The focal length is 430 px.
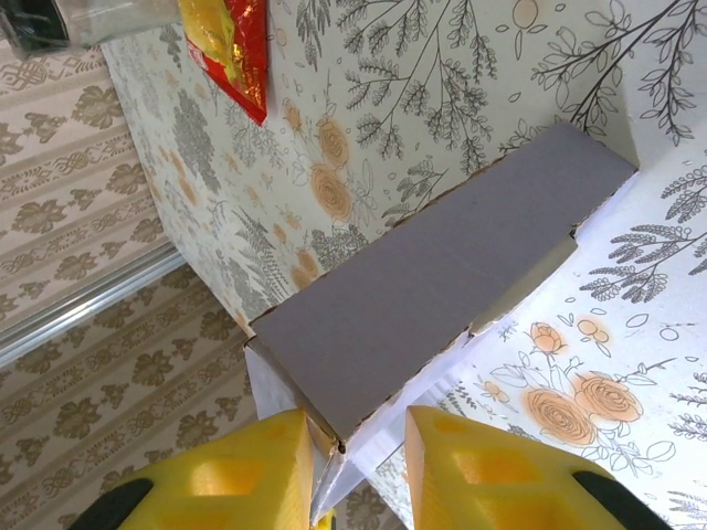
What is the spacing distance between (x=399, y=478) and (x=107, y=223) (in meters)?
0.615

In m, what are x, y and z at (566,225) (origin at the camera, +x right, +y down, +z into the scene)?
(0.057, -0.011, 0.117)

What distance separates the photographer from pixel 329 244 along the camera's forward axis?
0.334 m

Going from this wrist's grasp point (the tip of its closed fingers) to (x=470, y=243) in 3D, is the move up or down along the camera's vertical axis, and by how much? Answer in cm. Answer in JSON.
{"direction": "up", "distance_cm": 4.1}

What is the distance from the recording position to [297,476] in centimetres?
6.9

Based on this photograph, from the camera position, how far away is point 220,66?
284mm

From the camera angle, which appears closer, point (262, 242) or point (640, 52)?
point (640, 52)

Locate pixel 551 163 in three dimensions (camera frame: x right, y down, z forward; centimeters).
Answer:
(6.0, -3.1, 13.2)

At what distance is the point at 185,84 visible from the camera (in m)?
0.379

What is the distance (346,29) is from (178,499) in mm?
205

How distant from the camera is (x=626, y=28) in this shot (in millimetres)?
123

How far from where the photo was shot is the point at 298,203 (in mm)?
336

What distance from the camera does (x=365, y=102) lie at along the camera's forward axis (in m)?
0.220

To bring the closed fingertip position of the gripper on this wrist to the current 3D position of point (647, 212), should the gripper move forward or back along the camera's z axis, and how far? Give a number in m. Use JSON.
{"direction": "forward", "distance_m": 0.052}

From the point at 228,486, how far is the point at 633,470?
22.9cm

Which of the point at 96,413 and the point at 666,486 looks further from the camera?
the point at 96,413

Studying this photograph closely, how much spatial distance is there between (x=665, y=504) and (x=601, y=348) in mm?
96

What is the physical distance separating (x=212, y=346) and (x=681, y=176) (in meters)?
0.797

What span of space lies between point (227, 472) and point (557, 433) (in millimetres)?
233

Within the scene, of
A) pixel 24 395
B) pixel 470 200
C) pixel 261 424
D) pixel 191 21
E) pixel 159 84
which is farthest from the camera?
pixel 24 395

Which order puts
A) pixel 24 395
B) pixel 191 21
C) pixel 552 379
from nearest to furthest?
1. pixel 552 379
2. pixel 191 21
3. pixel 24 395

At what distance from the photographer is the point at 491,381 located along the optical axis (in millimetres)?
270

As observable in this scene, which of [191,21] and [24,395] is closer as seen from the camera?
[191,21]

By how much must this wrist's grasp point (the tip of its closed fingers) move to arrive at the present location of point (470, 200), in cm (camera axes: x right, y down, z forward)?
(3.0, -5.3, 2.4)

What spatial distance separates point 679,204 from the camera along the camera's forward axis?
0.449 feet

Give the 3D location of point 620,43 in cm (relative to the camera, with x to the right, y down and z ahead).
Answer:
(7.8, -6.5, 12.6)

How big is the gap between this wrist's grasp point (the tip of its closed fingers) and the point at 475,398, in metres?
0.224
